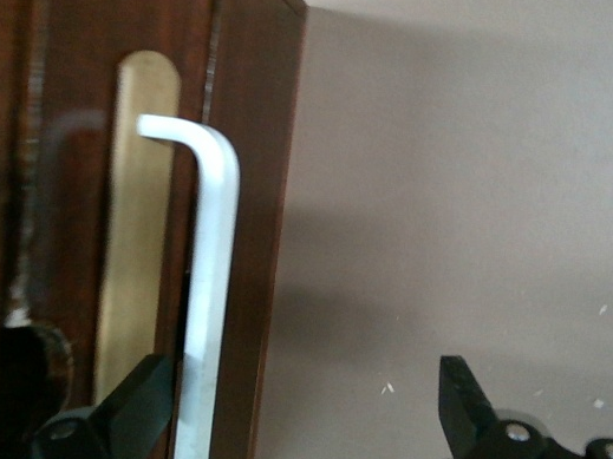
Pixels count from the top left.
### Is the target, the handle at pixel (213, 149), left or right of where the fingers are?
left

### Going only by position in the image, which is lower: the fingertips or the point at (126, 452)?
the point at (126, 452)

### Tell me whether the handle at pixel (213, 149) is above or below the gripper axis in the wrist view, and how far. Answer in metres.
up: 0.082

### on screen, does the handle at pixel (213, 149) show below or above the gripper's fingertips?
above

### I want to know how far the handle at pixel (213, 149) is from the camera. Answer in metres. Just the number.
0.141

